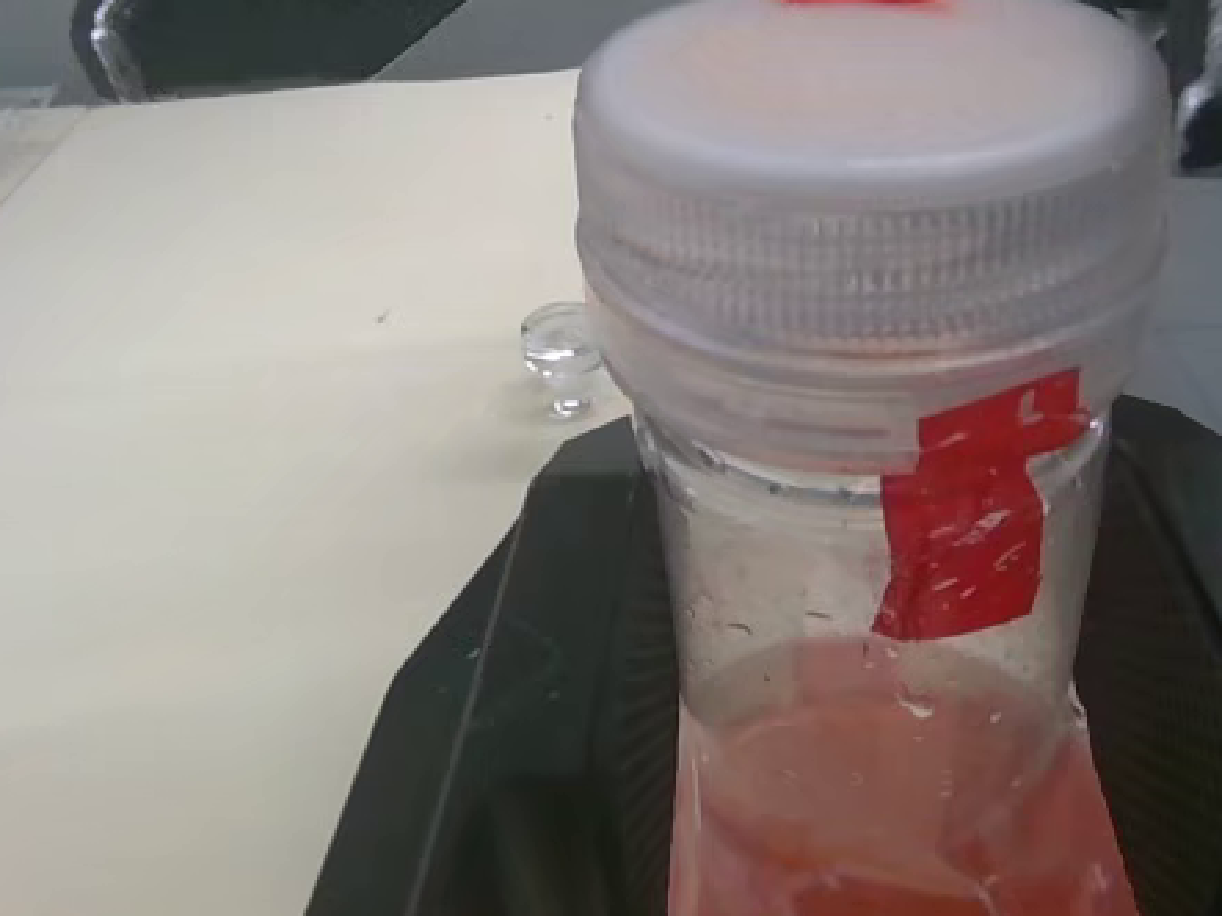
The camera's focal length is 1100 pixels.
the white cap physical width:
3 cm
